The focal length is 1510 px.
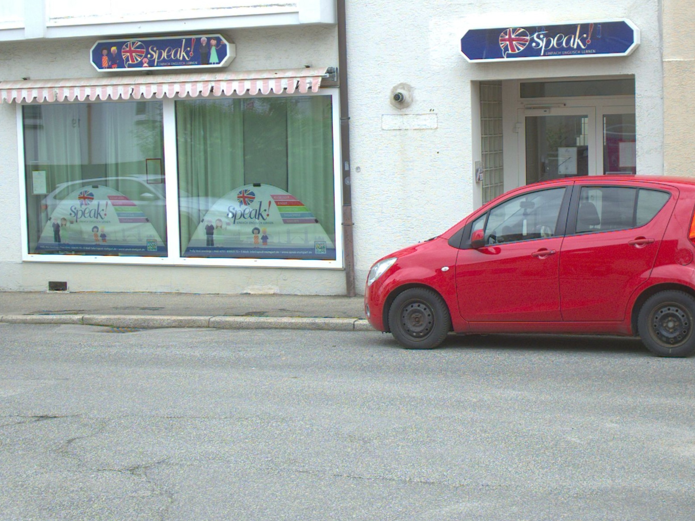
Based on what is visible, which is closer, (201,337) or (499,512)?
(499,512)

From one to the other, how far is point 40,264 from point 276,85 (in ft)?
14.6

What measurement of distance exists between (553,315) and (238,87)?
6.47 meters

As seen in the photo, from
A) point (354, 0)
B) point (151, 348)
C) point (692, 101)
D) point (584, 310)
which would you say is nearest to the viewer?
point (584, 310)

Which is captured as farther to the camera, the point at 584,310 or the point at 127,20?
the point at 127,20

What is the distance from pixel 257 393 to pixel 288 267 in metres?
6.91

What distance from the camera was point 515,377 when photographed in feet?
40.3

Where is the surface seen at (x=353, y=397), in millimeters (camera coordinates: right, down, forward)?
(42, 1026, 11403)

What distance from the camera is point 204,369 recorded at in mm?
13372

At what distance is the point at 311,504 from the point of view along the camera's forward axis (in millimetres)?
7984

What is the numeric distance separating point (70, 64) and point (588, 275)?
9.12 metres

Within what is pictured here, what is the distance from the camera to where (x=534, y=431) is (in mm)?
9912

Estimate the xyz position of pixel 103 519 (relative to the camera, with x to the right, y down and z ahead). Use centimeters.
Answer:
(-127, 135, 790)

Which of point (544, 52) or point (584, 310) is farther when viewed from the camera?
point (544, 52)

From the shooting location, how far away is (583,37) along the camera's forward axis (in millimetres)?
16653

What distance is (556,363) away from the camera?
1324cm

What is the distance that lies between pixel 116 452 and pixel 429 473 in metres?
2.19

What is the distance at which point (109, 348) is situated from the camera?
49.8ft

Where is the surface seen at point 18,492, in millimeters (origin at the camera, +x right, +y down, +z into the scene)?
(-1875, 1315, 8597)

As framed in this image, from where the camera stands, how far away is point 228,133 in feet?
62.7

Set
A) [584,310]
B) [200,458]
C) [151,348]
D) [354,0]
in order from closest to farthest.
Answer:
[200,458]
[584,310]
[151,348]
[354,0]

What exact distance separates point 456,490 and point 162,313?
1004cm

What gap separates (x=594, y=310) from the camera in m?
13.3
